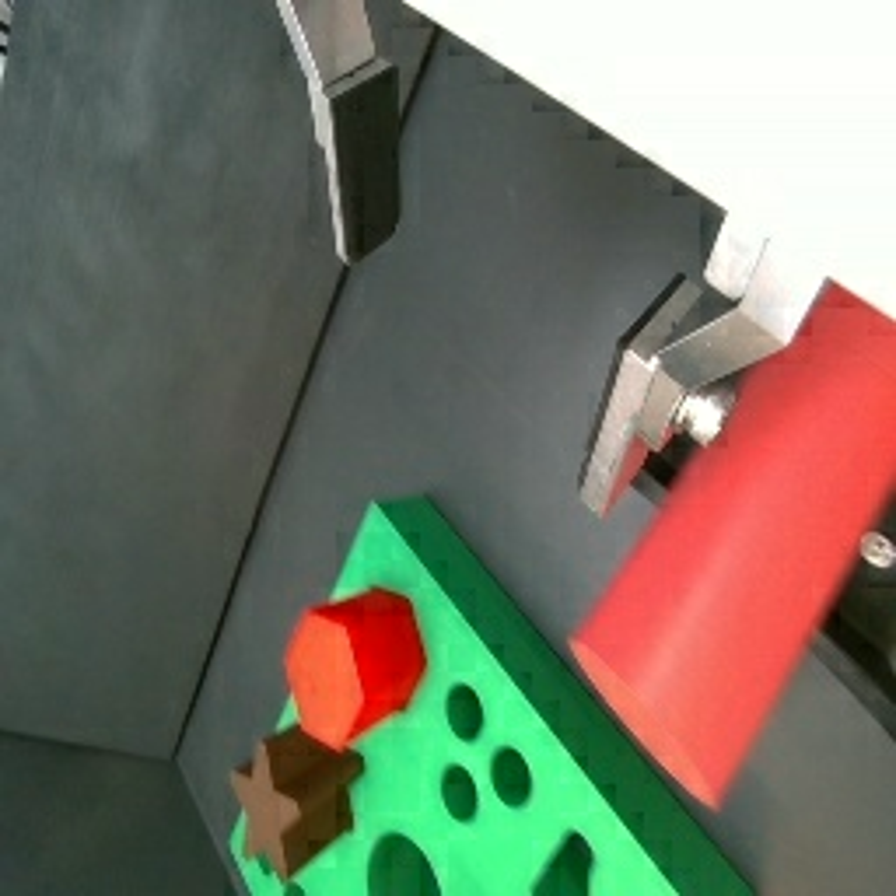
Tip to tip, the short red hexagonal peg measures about 6.6cm.
